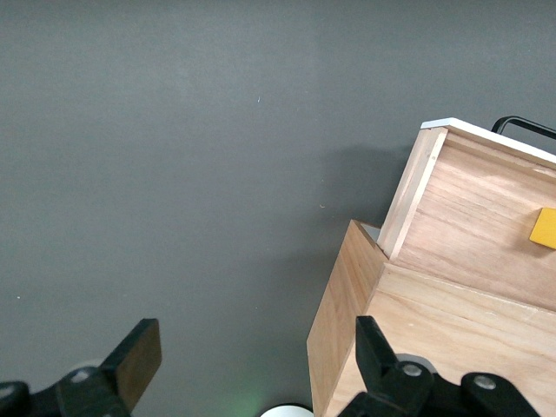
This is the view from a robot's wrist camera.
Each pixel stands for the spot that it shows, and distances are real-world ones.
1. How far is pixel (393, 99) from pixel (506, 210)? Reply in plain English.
0.236 metres
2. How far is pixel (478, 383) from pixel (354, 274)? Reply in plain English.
0.393 metres
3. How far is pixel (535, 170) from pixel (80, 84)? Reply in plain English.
0.686 metres
